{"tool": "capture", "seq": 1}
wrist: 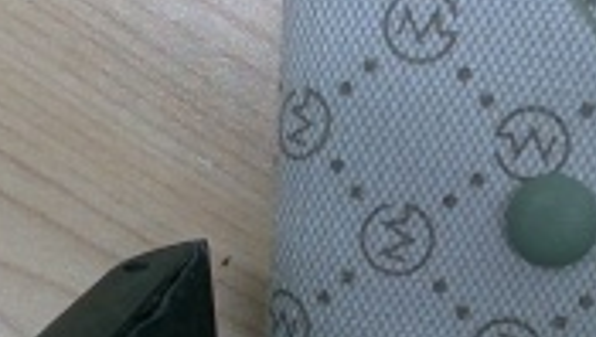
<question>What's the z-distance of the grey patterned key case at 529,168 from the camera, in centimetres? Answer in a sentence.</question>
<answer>Its depth is about 8.0 cm.</answer>
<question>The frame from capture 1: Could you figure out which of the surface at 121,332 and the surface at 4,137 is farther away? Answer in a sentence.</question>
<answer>The surface at 4,137 is the more distant one.</answer>
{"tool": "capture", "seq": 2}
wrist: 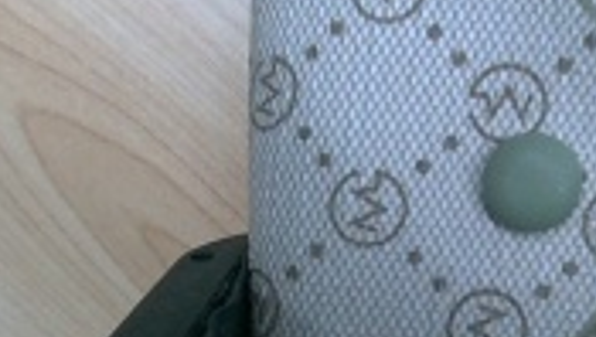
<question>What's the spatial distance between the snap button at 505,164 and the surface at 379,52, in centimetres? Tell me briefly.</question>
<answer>Somewhere around 1.8 cm.</answer>
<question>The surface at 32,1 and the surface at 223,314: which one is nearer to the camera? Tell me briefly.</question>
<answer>Should be the surface at 223,314.</answer>
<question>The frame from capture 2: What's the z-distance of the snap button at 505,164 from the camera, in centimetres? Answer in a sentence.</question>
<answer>It's 7.6 cm away.</answer>
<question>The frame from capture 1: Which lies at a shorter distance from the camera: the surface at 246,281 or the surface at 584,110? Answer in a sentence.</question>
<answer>It's the surface at 584,110.</answer>
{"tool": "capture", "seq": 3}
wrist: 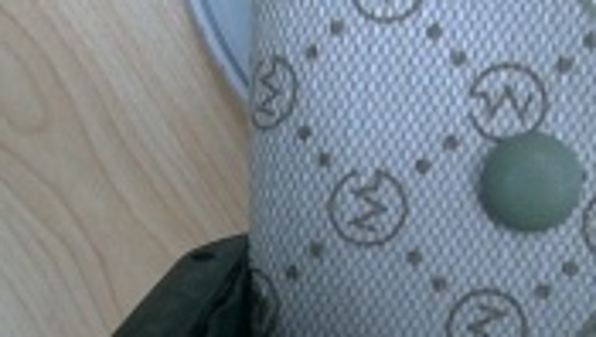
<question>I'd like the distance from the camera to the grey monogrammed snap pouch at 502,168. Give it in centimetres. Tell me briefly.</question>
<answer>7.6 cm, roughly.</answer>
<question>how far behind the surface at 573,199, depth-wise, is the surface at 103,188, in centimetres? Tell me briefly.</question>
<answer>Looks like 12.7 cm.</answer>
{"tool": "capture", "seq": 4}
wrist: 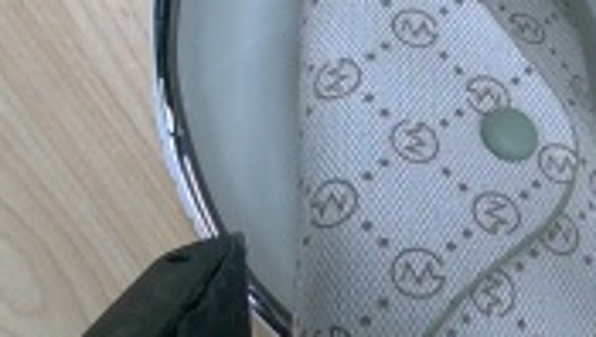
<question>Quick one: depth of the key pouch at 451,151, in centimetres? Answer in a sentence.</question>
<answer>It's about 12.3 cm away.</answer>
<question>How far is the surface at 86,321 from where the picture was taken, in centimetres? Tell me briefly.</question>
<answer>20.2 cm.</answer>
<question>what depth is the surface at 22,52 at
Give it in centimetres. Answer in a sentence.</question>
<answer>The depth is 19.9 cm.</answer>
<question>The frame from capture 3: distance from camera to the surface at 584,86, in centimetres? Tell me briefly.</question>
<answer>Roughly 7.5 cm from the viewpoint.</answer>
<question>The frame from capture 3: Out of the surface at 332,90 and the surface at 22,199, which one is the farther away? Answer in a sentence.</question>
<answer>The surface at 22,199 is more distant.</answer>
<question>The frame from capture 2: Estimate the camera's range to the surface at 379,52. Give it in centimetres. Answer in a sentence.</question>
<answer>I'd say 7.9 cm.</answer>
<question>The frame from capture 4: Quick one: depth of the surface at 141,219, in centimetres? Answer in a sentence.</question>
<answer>It's about 20.1 cm away.</answer>
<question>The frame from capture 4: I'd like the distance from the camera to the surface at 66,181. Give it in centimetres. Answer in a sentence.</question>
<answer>I'd estimate 20.0 cm.</answer>
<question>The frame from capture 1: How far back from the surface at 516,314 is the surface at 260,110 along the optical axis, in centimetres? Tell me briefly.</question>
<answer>Just about 3.2 cm.</answer>
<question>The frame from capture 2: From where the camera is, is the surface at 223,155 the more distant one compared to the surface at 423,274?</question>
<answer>Yes</answer>
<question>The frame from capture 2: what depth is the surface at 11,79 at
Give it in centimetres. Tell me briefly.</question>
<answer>Roughly 19.2 cm from the viewpoint.</answer>
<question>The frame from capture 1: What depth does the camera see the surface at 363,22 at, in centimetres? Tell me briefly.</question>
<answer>Depth: 8.6 cm.</answer>
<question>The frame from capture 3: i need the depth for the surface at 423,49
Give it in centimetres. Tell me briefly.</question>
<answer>7.8 cm.</answer>
